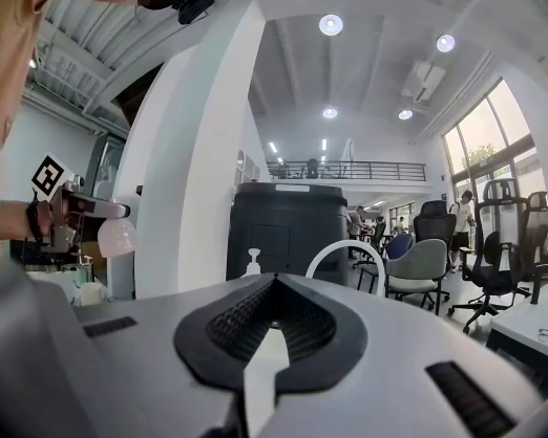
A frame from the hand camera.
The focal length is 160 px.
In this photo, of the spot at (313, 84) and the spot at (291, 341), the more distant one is the spot at (313, 84).
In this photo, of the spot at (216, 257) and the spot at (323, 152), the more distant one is the spot at (323, 152).
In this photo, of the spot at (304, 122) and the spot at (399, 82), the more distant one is the spot at (304, 122).
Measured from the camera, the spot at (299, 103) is 4.33 metres away.
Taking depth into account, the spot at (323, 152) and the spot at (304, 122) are 1.41 metres apart.
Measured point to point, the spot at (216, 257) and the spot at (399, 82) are 5.89 metres apart.
